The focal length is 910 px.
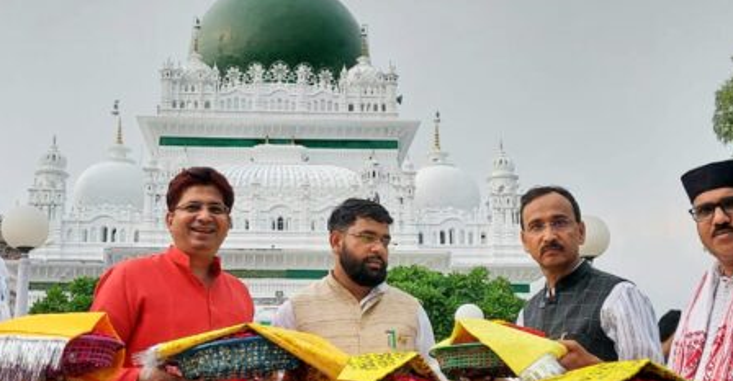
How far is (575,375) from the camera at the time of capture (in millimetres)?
2632

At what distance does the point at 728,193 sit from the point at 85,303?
2350cm

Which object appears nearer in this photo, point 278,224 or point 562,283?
point 562,283

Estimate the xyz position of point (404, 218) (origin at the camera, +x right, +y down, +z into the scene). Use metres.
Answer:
(1.39, 1.02, 33.17)

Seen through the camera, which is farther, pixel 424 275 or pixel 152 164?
pixel 152 164

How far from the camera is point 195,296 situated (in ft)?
12.1

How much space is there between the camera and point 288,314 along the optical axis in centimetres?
412

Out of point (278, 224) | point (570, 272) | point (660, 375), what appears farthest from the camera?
point (278, 224)

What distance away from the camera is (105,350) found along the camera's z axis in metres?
2.86

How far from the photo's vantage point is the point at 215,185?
379 cm

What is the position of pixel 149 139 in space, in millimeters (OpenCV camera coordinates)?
(-8993, -2106, 37290)

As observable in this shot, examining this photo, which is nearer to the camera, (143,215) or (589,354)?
(589,354)

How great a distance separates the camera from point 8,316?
3177 mm

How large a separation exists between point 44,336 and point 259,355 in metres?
0.72

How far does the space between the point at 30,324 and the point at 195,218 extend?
1.08 m

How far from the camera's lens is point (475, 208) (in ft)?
128

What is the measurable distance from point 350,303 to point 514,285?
30.8 meters

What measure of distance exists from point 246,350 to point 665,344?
11.5 ft

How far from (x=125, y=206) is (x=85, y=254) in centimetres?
252

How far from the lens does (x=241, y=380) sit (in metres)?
3.46

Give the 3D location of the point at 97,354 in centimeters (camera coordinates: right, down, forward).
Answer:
(-85, 52, 283)

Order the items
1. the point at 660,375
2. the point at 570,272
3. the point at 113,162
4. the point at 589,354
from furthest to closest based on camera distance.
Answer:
the point at 113,162, the point at 570,272, the point at 589,354, the point at 660,375

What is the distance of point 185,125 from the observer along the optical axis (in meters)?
36.2
